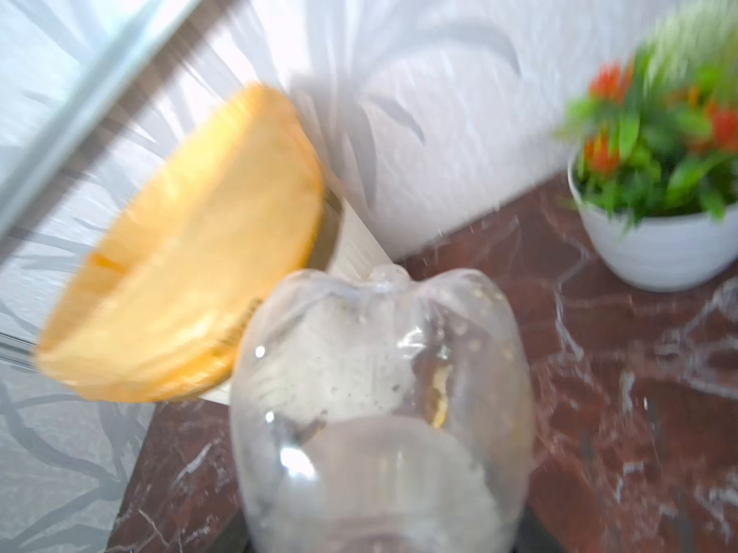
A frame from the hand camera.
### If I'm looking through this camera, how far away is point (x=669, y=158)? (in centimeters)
Around 18.6 cm.

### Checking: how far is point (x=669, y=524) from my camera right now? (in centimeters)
Around 21.0 cm.

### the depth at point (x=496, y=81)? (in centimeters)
Around 35.8 cm.

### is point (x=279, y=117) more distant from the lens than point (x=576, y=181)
No.

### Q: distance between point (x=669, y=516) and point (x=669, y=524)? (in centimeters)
Around 0.5 cm.

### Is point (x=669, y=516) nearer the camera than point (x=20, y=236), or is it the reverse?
Point (x=669, y=516).

